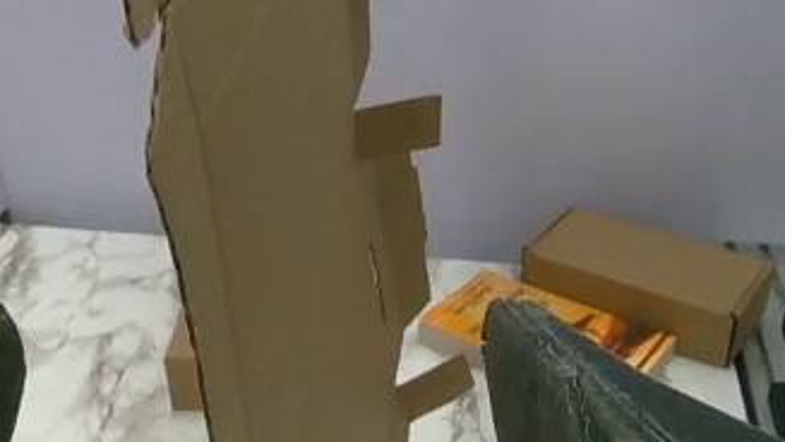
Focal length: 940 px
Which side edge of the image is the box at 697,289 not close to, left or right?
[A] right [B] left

[B]

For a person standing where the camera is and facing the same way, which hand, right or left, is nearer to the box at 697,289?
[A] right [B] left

[A]

